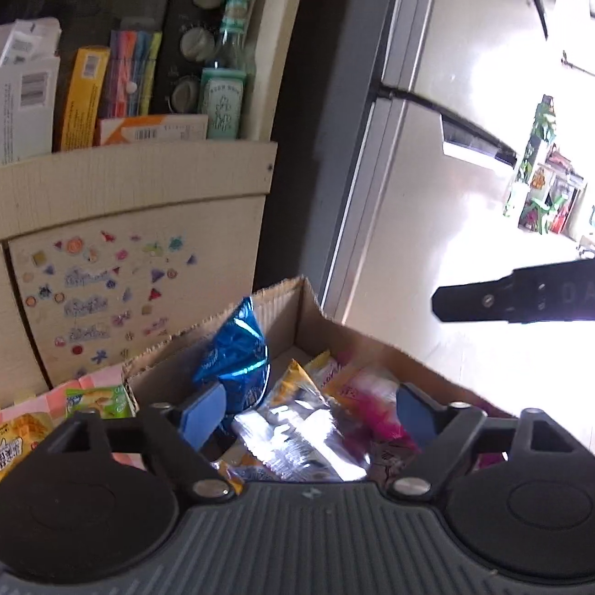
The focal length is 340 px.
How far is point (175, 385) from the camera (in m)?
0.22
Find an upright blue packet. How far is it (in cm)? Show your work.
Pixel: (235, 357)
Opposite edges: (212, 337), (267, 382)
Size in the image = sqrt((267 - 212)^2 + (382 - 337)^2) = 71 px
Physical size ≈ 4.9 cm
Distance = focal length * physical size / size in the image = 340 * 4.9 / 71 = 23.5 cm
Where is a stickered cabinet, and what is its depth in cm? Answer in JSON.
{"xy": [132, 275], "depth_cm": 28.6}
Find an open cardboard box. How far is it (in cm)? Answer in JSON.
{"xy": [361, 341], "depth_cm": 30.5}
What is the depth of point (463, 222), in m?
0.52
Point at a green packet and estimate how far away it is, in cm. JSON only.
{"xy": [96, 401], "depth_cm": 24.7}
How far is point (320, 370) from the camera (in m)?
0.31
